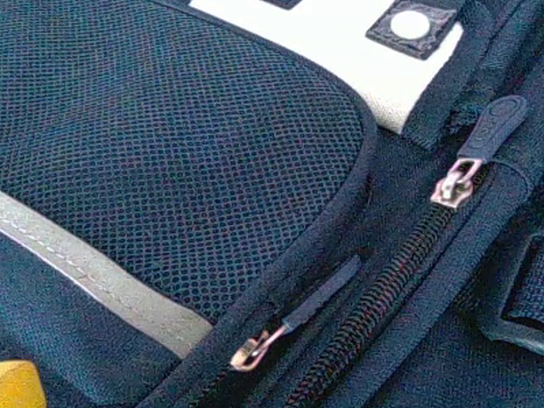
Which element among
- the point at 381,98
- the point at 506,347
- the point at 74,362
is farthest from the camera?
the point at 381,98

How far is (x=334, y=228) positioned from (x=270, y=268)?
0.073ft

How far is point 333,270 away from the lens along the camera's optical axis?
0.14 meters

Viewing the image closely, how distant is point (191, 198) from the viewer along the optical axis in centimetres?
14.5

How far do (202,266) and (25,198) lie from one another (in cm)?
5.5

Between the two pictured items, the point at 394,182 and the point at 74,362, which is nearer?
the point at 74,362

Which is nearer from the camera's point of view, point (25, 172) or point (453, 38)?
point (25, 172)

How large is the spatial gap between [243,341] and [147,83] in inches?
3.64

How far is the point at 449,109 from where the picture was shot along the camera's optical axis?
0.17 m

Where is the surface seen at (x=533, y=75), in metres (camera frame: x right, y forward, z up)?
(0.091, 0.177, 0.044)

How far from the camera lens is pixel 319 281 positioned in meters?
0.14

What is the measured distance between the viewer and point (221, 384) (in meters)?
0.13

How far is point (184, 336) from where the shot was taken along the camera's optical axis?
12.1 centimetres

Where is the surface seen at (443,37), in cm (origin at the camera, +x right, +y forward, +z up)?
(6.3, 18.7, 6.1)

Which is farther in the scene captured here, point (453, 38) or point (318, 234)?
point (453, 38)

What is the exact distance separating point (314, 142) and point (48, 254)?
77 mm

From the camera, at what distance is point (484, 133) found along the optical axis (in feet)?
0.53

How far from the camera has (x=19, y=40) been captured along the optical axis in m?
0.19

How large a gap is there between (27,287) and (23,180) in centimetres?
3.6

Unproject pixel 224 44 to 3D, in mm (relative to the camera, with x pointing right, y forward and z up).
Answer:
(-16, 180, 55)

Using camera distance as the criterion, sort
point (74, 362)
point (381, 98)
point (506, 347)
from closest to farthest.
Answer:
point (74, 362) < point (506, 347) < point (381, 98)

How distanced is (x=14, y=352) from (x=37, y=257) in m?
0.02

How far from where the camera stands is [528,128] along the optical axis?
0.16 m
